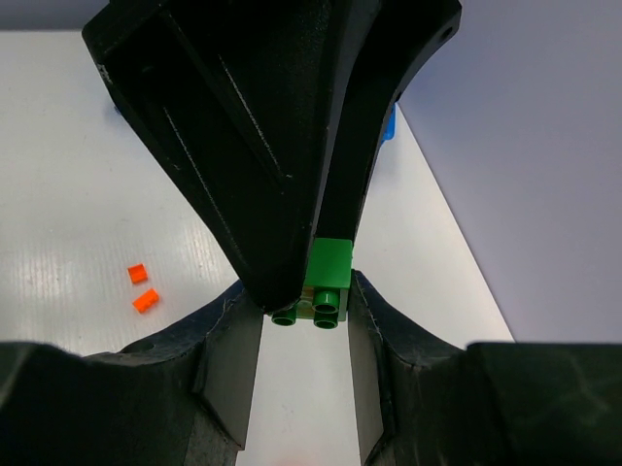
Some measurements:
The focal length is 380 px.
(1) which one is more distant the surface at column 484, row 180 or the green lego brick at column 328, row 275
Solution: The surface at column 484, row 180.
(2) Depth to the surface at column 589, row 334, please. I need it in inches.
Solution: 16.1 inches.
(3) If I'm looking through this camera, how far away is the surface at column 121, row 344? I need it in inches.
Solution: 14.6 inches.
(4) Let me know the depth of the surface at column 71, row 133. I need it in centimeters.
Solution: 44.6 centimeters.
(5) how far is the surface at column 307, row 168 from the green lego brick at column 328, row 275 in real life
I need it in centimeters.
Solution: 4.4 centimeters.
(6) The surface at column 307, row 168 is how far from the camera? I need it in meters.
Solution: 0.095 meters.
